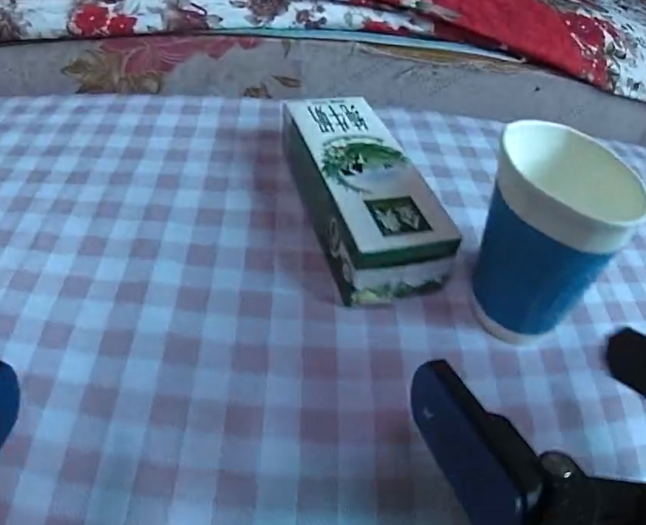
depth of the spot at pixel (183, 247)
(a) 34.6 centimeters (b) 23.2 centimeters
b
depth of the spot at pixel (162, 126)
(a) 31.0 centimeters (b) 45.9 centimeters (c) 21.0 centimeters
a
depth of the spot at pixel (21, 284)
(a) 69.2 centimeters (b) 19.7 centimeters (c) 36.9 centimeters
b
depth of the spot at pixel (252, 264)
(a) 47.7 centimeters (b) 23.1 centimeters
b
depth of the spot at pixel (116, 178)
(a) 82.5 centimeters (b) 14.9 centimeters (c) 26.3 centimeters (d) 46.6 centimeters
c
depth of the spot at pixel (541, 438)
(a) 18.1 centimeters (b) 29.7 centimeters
a
